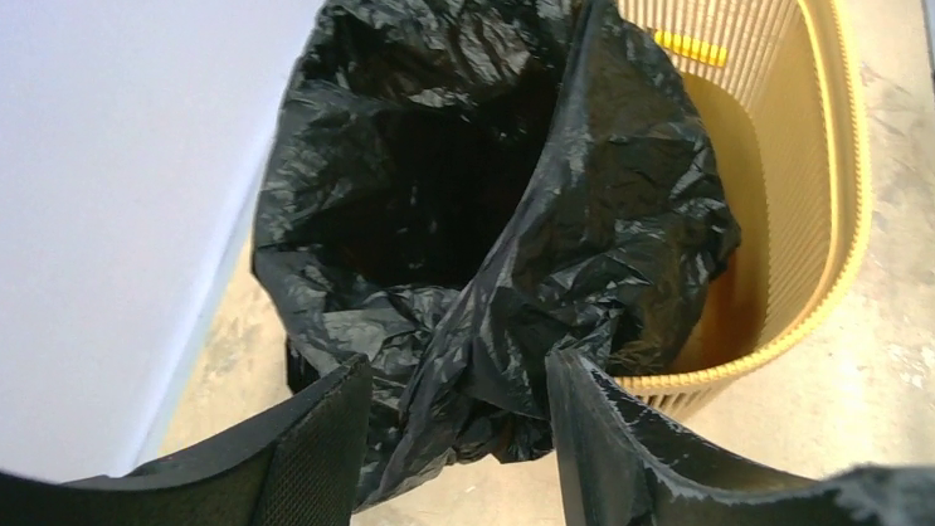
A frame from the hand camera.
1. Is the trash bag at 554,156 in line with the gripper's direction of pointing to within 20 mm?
nope
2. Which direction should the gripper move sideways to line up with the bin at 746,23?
right
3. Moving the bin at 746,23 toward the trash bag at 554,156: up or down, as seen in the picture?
down
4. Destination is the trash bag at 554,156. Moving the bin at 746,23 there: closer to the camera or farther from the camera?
closer
